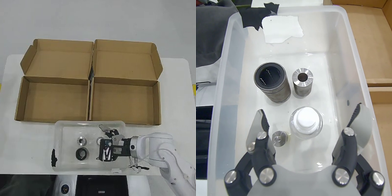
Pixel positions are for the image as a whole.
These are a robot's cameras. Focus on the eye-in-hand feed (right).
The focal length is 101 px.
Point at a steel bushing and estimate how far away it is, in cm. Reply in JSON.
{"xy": [303, 82], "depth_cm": 17.8}
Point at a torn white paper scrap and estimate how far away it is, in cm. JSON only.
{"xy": [281, 29], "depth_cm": 18.7}
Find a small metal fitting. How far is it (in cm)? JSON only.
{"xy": [278, 139], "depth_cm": 15.6}
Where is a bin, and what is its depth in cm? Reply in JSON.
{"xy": [358, 69], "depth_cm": 13.5}
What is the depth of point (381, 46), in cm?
26.2
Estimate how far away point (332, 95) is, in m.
0.23
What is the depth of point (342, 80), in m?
0.19
